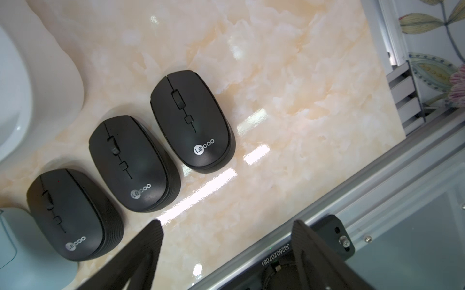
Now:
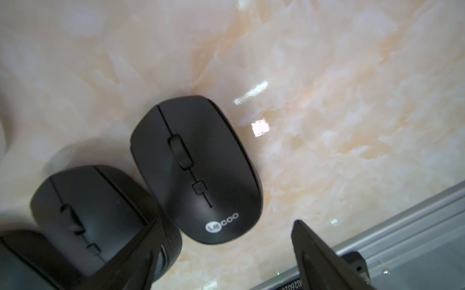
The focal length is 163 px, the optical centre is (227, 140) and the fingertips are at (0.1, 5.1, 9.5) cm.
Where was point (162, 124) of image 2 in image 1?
[168, 85]
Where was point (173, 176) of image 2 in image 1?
[174, 116]
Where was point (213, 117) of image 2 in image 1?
[196, 80]
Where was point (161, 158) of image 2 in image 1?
[167, 104]
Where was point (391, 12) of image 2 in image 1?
[295, 24]
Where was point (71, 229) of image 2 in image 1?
[112, 152]
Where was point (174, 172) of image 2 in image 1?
[175, 112]
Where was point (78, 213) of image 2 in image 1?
[117, 142]
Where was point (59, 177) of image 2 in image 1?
[109, 120]
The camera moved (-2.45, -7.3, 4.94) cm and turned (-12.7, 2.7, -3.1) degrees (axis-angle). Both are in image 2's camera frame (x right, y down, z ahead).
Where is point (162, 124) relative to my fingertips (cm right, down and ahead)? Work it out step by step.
Same point in image 1: (168, 85)
Lens distortion: small
With the camera's turn undone = (168, 85) rotated by (12.7, -2.7, 3.1) degrees = (156, 35)
Disparity in y = 35 - 124 = -89 px
Pixels from centre = 35 - 140 = -105 px
Depth = (focal length · move down - pixels from centre · move ahead) / disparity = (163 · (-7.3) - (-105) · 4.94) / (-89) = (-1189.9 - (-518.7)) / (-89) = -671.2 / (-89) = 7.5 cm
Right of the camera = (x - centre x) · depth / focal length = (162 - 227) · 7.5 / 163 = -3.0 cm
Down from the camera = (y - centre y) · depth / focal length = (124 - 140) · 7.5 / 163 = -0.7 cm
From the fingertips = (right, down, depth) - fingertips = (-3.0, -0.7, 7.5) - (0.1, 5.1, 9.5) = (-3.1, -5.8, -2.0) cm
If I closed now, would that point be between the fingertips? no
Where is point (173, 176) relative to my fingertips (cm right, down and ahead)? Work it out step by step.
Same point in image 1: (174, 116)
Lens distortion: small
With the camera's turn undone = (174, 116) rotated by (12.7, -2.7, 3.1) degrees = (164, 73)
Disparity in y = 73 - 176 = -103 px
Pixels from centre = 73 - 140 = -67 px
Depth = (focal length · move down - pixels from centre · move ahead) / disparity = (163 · (-7.3) - (-67) · 4.94) / (-103) = (-1189.9 - (-330.98)) / (-103) = -858.92 / (-103) = 8.3 cm
Right of the camera = (x - centre x) · depth / focal length = (173 - 227) · 8.3 / 163 = -2.7 cm
Down from the camera = (y - centre y) · depth / focal length = (176 - 140) · 8.3 / 163 = 1.8 cm
From the fingertips = (right, down, depth) - fingertips = (-2.7, 1.8, 8.3) - (0.1, 5.1, 9.5) = (-2.8, -3.3, -1.2) cm
If I closed now, would that point be between the fingertips? no
